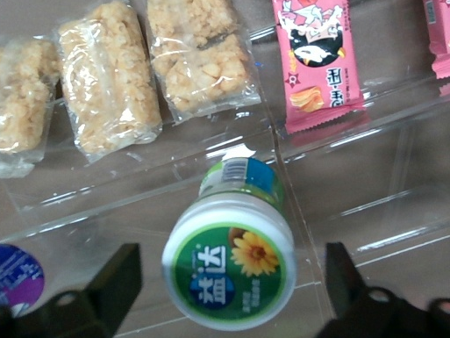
[request] How much space is there between your fingertips and the green gum (centimeters)? Format: JSON
[reply] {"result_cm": 2.5}
